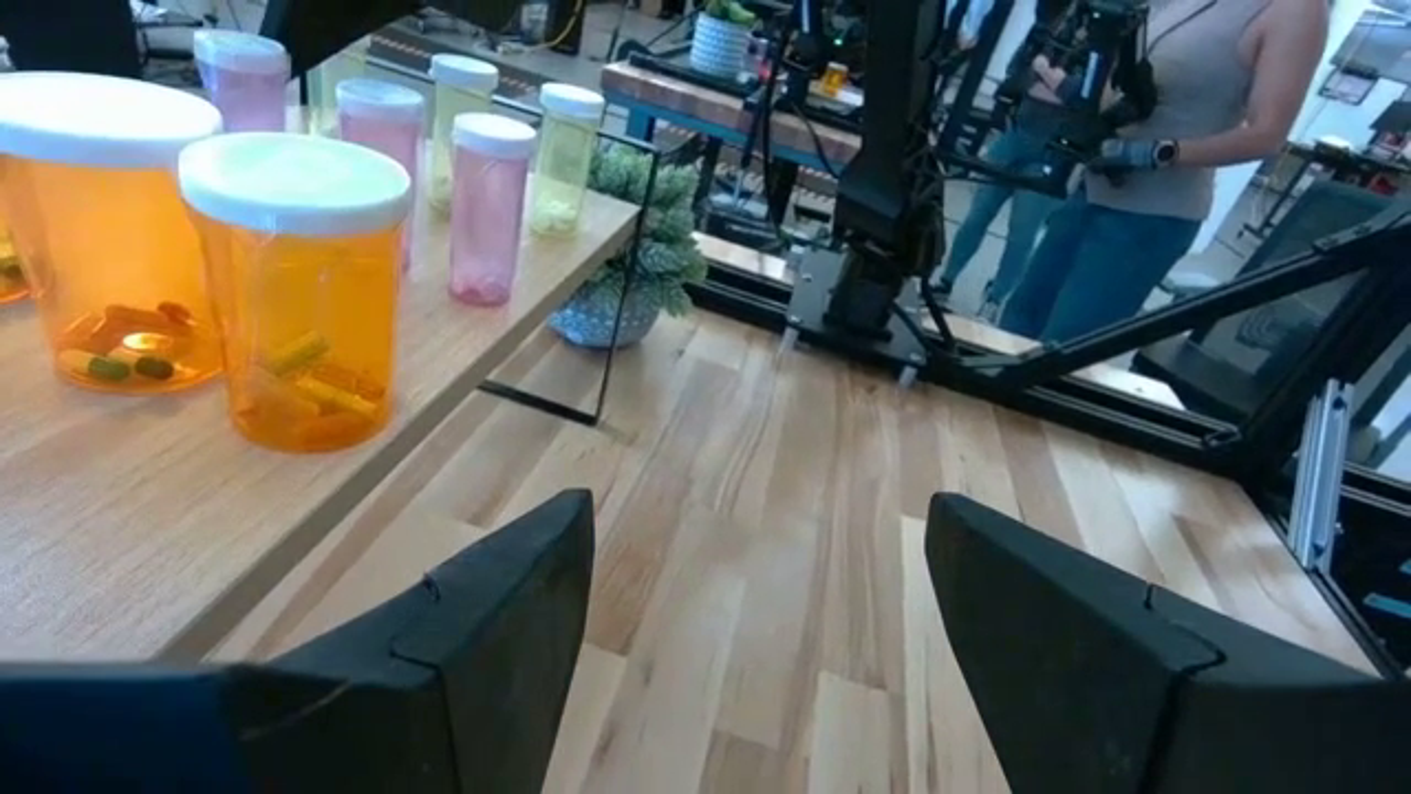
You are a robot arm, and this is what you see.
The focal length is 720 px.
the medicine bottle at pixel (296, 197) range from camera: 14.5 centimetres
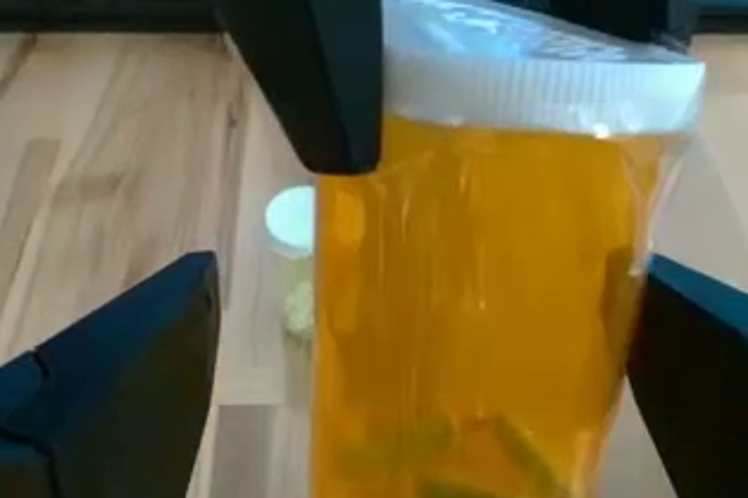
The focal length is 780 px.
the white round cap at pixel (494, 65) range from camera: 7.8 centimetres
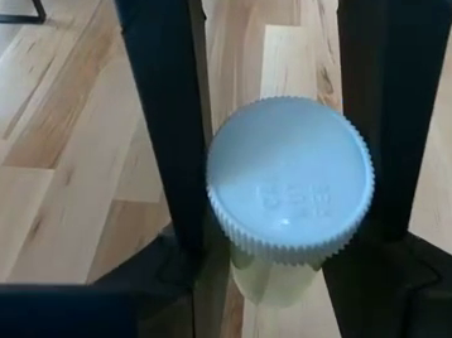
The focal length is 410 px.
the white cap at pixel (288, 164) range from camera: 6.9 centimetres
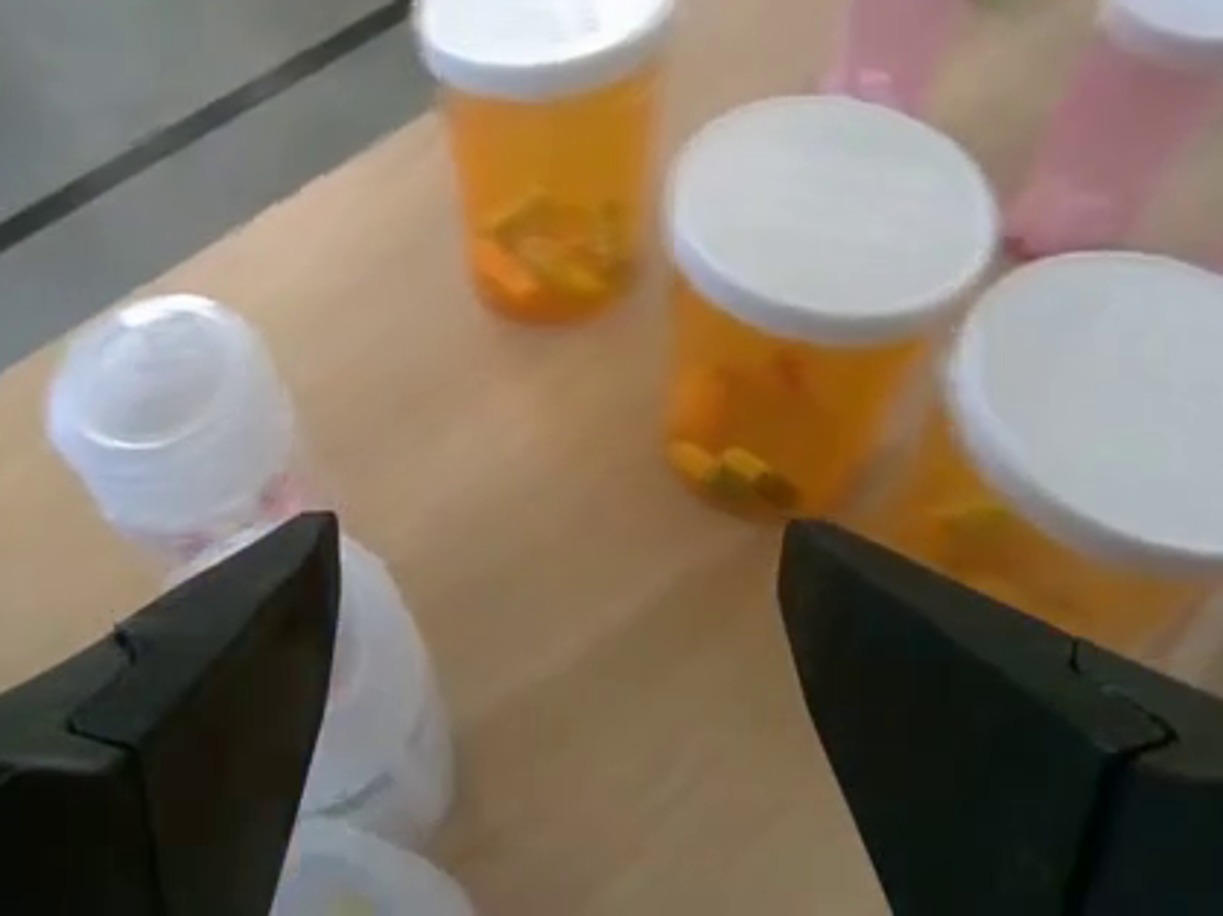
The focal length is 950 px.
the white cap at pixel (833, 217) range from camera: 13.2 centimetres
